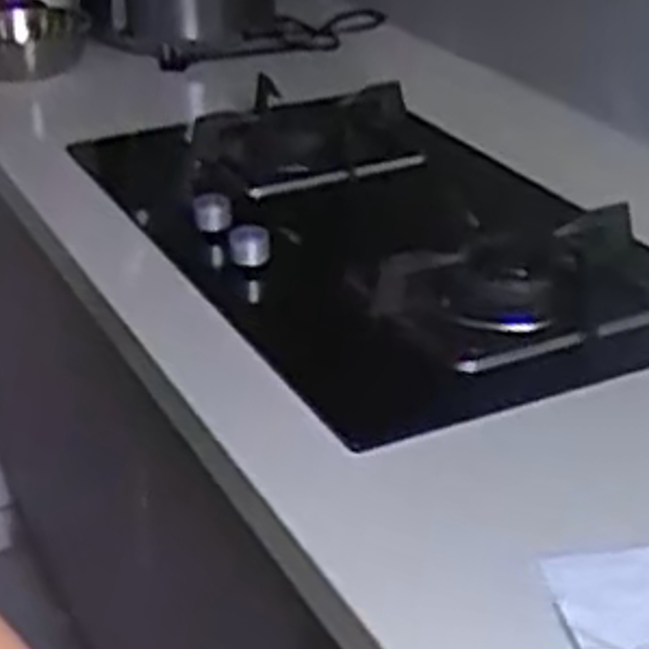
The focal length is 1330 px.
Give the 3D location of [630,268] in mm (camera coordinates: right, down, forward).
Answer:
(272, -50, 1189)

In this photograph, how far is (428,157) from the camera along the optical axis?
58.65 inches

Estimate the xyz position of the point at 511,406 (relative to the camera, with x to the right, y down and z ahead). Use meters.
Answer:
(0.142, 0.063, 1.019)

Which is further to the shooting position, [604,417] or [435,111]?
[435,111]

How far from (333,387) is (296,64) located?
78.1 cm

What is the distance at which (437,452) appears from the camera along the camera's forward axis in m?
1.045

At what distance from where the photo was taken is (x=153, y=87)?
5.775 ft

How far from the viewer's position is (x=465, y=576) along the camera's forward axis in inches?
40.84

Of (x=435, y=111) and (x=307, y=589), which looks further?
(x=435, y=111)

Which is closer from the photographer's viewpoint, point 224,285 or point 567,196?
point 224,285

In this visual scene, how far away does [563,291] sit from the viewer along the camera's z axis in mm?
1102

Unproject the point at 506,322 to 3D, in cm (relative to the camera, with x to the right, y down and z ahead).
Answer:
(15.1, -0.2, 110.4)

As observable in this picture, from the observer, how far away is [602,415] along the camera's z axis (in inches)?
42.15

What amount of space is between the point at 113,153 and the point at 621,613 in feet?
3.860

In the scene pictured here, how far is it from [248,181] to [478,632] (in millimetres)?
575

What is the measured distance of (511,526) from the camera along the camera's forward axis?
3.527 feet

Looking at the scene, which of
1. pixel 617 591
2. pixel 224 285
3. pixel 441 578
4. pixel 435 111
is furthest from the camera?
pixel 435 111

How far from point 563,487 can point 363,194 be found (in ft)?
1.539

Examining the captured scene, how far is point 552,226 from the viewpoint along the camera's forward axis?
1286mm

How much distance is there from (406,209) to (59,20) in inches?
24.88

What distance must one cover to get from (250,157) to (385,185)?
153mm

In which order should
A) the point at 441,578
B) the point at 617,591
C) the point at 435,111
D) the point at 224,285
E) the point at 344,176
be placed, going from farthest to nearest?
the point at 435,111 → the point at 344,176 → the point at 224,285 → the point at 441,578 → the point at 617,591

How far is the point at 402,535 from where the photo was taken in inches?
42.05
